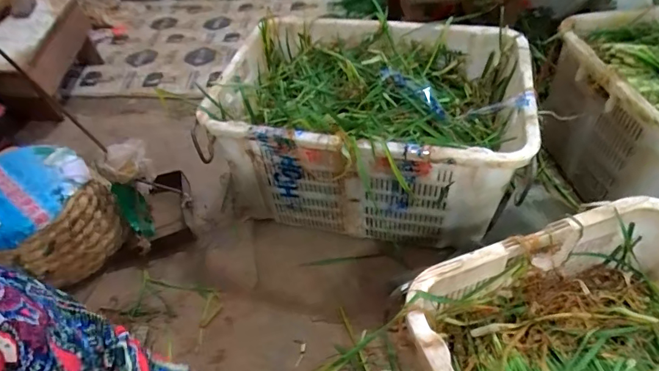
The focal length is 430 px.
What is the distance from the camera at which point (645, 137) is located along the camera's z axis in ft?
2.927

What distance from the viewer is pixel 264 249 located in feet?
3.725

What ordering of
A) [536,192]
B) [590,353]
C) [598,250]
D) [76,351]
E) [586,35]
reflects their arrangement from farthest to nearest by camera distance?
[586,35] → [536,192] → [598,250] → [590,353] → [76,351]

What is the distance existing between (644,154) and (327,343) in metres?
0.783

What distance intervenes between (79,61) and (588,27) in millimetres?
1894

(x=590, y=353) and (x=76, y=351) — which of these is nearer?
(x=76, y=351)

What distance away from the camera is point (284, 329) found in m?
0.968

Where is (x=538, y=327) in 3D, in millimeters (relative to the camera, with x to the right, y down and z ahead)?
(331, 225, 682)

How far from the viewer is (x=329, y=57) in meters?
1.264

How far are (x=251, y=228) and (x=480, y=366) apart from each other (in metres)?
0.723

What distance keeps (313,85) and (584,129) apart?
0.702 meters

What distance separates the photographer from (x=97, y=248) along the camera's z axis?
1.065 m

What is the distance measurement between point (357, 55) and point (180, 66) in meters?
0.996

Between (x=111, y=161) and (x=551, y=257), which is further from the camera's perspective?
(x=111, y=161)

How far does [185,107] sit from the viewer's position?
1.715 metres

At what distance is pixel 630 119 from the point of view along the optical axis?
93.3cm

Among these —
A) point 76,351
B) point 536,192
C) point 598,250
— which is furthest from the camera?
point 536,192

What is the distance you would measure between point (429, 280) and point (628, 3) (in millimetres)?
1102

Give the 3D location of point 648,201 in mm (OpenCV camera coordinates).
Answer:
(502, 25, 680)

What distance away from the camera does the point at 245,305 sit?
1.026 m

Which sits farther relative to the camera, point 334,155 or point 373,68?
point 373,68

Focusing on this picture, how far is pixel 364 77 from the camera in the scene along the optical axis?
1162mm

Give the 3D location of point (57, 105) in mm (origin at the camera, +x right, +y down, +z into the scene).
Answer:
(-978, -288, 1535)
